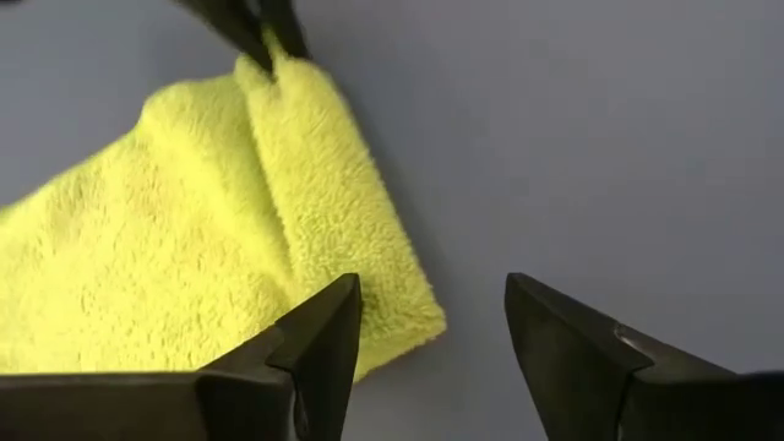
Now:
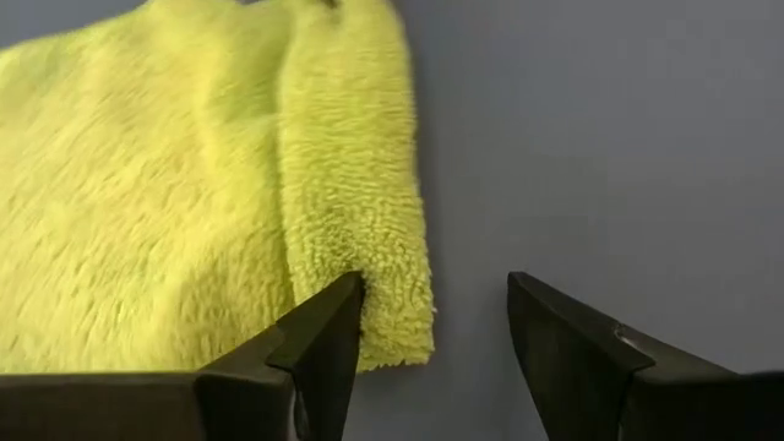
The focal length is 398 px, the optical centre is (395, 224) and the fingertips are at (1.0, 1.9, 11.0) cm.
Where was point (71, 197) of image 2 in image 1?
[127, 285]
